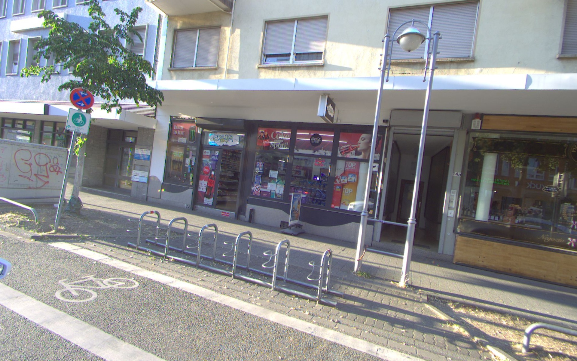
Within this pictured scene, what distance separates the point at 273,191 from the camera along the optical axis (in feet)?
31.4

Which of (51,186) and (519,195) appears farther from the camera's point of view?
(519,195)

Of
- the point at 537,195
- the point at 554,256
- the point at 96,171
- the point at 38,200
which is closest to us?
the point at 554,256

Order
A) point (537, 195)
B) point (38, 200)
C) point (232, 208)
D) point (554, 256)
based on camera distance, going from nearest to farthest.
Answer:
point (554, 256) → point (38, 200) → point (232, 208) → point (537, 195)

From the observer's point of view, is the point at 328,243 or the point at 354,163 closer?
the point at 328,243

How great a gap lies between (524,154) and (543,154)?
1.16 ft

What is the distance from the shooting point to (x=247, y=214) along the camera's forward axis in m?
9.84

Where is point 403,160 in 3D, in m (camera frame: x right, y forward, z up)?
(5.07, 13.22, 1.22)

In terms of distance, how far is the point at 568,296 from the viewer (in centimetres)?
588

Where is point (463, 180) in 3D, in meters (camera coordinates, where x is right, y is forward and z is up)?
(4.30, 7.33, 0.20)

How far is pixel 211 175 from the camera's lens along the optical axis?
1056 centimetres

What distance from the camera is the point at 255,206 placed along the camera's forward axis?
976cm

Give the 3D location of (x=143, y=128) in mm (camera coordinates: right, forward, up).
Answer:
(-5796, 11752, 2297)

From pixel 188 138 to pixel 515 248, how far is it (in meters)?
10.4

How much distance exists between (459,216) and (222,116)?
787cm

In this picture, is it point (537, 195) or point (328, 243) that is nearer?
point (328, 243)

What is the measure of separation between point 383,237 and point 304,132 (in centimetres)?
395

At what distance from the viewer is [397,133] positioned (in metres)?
8.08

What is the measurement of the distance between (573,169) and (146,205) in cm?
1798

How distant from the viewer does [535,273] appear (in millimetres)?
6785

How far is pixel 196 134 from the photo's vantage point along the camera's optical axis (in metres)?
10.8

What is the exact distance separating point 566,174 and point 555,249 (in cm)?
1061

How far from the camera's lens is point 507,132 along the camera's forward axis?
7.05m
